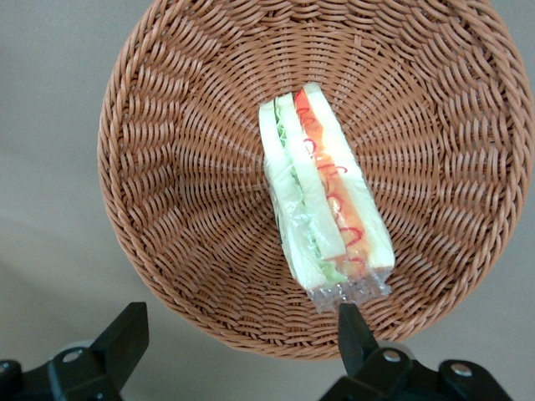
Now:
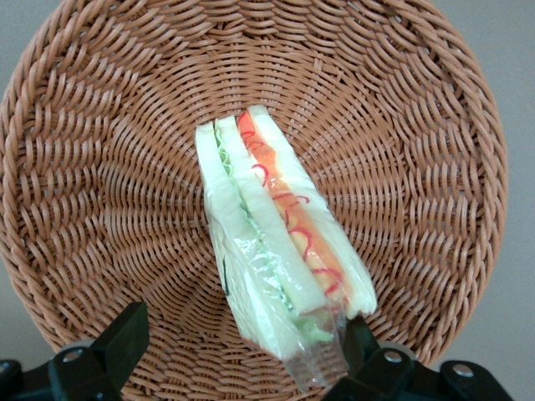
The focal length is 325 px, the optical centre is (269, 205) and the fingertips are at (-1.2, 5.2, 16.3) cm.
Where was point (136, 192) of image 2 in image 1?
[207, 164]
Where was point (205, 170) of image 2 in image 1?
[265, 144]
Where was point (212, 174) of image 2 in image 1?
[271, 147]
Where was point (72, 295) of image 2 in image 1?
[162, 251]
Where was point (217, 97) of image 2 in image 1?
[271, 76]
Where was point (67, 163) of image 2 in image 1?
[150, 143]
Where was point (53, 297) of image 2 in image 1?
[150, 253]
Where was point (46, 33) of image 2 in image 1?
[137, 34]
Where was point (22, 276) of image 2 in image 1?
[126, 234]
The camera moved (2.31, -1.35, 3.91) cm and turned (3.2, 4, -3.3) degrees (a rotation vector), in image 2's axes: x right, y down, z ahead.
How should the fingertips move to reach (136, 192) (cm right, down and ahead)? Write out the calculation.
Same point in image 1: (207, 164)
Lens distortion: small
Corrected for the turn = (207, 164) rotated by (-3.2, -4, 3.3) degrees = (186, 178)
Shift in x = 186 - 136 = 50 px
Pixels from centre = 186 - 269 = -83 px
Depth = (focal length × move right - pixels from centre × move ahead) / shift = (325 × 2.31 - (-83) × 3.91) / 50 = (750.75 - (-324.53)) / 50 = 1075.28 / 50 = 21.5 cm
Right of the camera = (x - centre x) × depth / focal length = (136 - 269) × 21.5 / 325 = -8.8 cm
Down from the camera = (y - centre y) × depth / focal length = (192 - 205) × 21.5 / 325 = -0.9 cm
Offset = (right, down, depth) - fingertips = (-8.8, -0.9, 21.5) - (-1.2, 5.2, 16.3) = (-7.6, -6.1, 5.2) cm
Between the fingers? no
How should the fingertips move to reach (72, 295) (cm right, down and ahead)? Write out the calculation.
Same point in image 1: (162, 251)
Lens distortion: small
Corrected for the turn = (162, 251) rotated by (-3.2, -4, 3.3) degrees = (132, 264)
Shift in x = 132 - 72 = 60 px
Pixels from centre = 132 - 269 = -137 px
Depth = (focal length × move right - pixels from centre × move ahead) / shift = (325 × 2.31 - (-137) × 3.91) / 60 = (750.75 - (-535.67)) / 60 = 1286.42 / 60 = 21.4 cm
Right of the camera ≈ -13.1 cm
Down from the camera ≈ 6.0 cm
Offset = (right, down, depth) - fingertips = (-13.1, 6.0, 21.4) - (-1.2, 5.2, 16.3) = (-11.9, 0.8, 5.1) cm
Between the fingers? no
